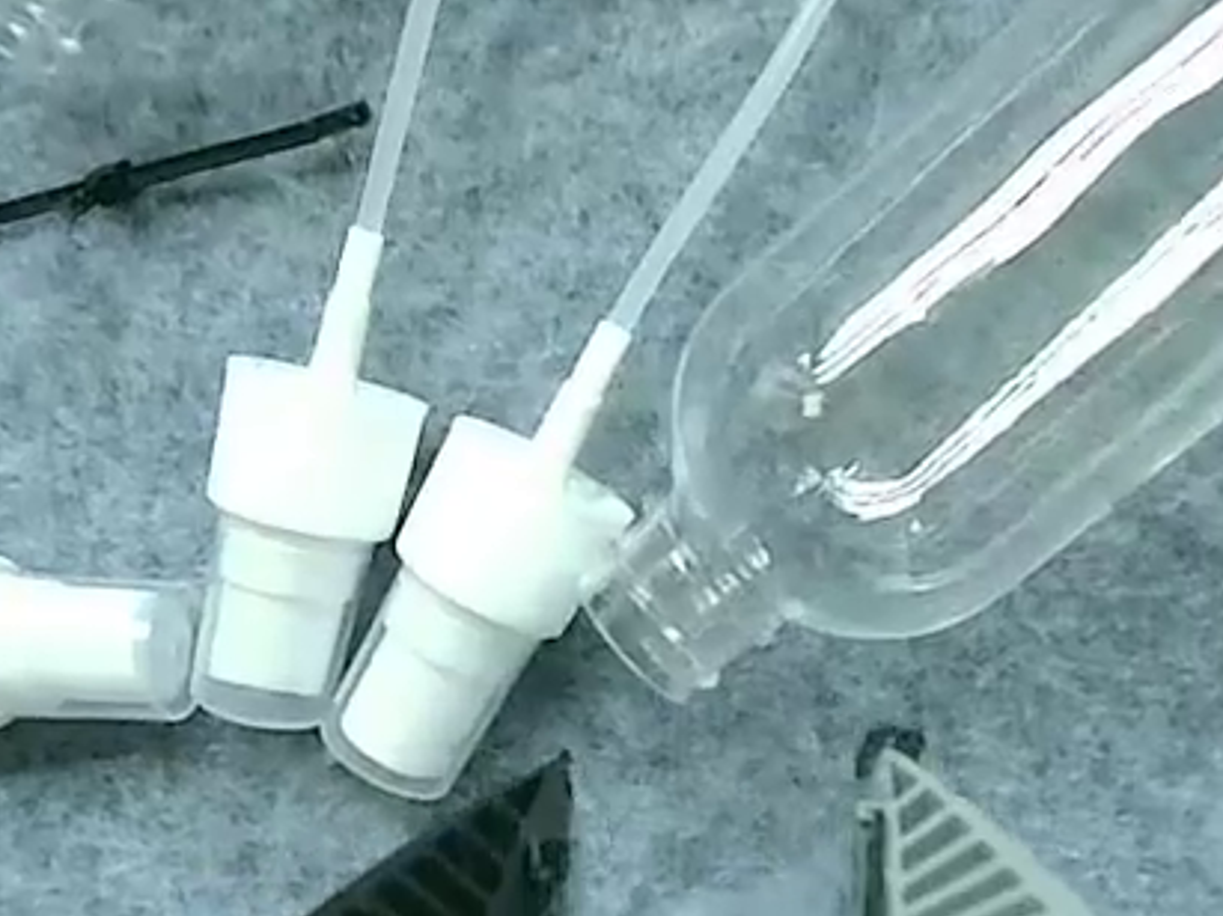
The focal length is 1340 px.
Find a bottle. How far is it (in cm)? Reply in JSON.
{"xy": [1087, 281], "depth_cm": 14.8}
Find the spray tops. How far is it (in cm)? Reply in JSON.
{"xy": [299, 530], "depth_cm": 14.9}
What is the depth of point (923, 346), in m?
0.152
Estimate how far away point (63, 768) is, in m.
0.178
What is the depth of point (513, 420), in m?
0.161
